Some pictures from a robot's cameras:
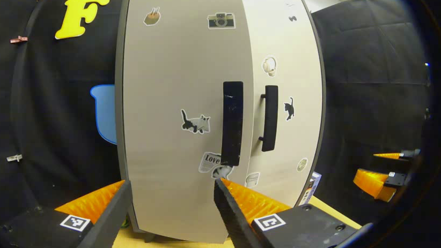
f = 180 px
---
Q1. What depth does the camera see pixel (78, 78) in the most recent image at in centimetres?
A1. Looks like 51.8 cm.

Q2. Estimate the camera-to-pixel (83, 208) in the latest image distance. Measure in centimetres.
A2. About 7.4 cm from the camera.

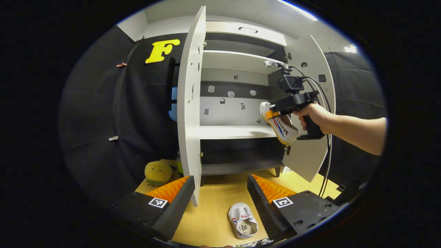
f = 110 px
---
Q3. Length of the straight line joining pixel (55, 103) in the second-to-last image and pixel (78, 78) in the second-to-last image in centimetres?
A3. Close to 18.6 cm.

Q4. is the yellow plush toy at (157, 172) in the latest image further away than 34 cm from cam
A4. Yes.

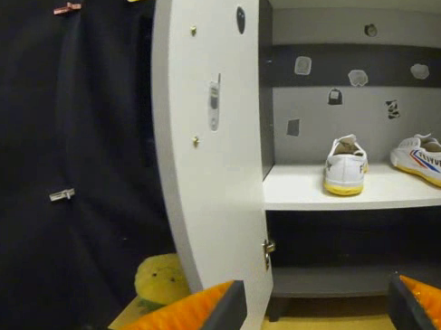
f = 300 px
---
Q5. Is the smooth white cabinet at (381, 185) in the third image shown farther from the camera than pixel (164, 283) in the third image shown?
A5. No.

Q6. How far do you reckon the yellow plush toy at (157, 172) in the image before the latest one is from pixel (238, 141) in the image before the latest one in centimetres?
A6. They're about 56.7 cm apart.

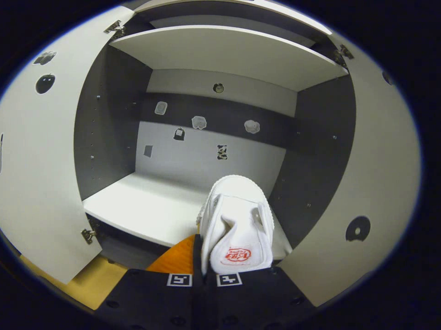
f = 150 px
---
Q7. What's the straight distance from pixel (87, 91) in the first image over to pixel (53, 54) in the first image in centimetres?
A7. It's about 31.3 cm.

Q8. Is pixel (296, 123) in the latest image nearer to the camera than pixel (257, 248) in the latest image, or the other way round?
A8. Pixel (257, 248) in the latest image sits closer.

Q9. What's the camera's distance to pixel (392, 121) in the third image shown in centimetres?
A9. Roughly 59.0 cm from the viewpoint.

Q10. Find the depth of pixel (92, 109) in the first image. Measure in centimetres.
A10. It's roughly 56.3 cm from the lens.

